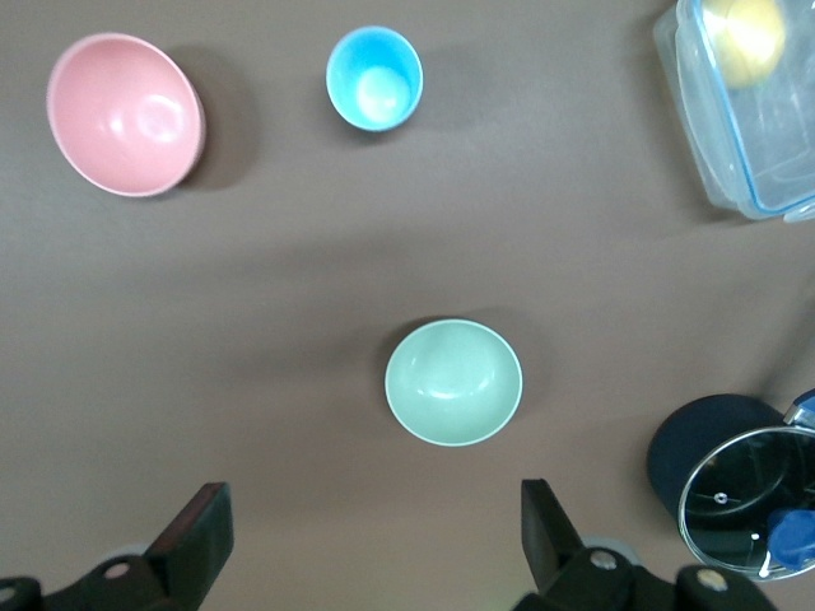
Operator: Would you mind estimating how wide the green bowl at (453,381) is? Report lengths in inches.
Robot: Best guess: 5.4in.
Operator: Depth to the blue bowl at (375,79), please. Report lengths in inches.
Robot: Roughly 18.1in.
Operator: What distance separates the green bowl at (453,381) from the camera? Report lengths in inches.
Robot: Approximately 21.0in.
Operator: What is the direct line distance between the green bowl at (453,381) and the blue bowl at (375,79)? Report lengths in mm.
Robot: Straight line: 313mm.
